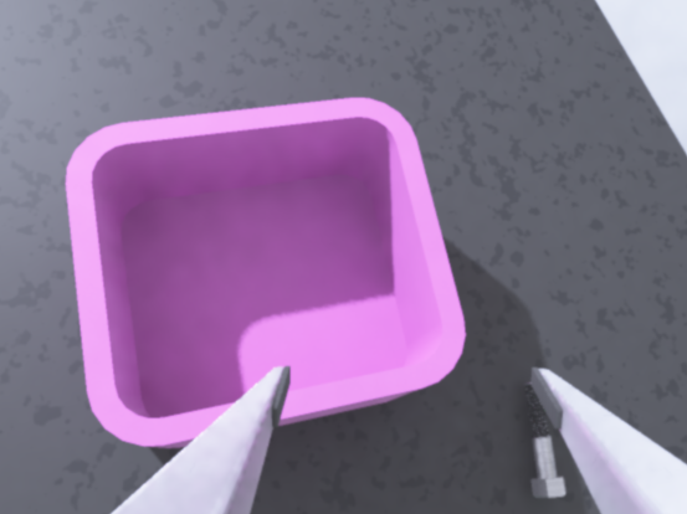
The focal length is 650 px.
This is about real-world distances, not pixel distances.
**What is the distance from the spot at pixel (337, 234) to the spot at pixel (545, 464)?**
5.0 inches.

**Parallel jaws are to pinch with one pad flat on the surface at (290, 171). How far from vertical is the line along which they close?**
90°.

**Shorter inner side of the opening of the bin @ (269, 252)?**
3.6 inches.

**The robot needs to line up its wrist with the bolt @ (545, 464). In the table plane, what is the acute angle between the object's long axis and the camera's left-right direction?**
86°.

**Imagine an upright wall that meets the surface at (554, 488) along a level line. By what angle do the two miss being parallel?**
88°.

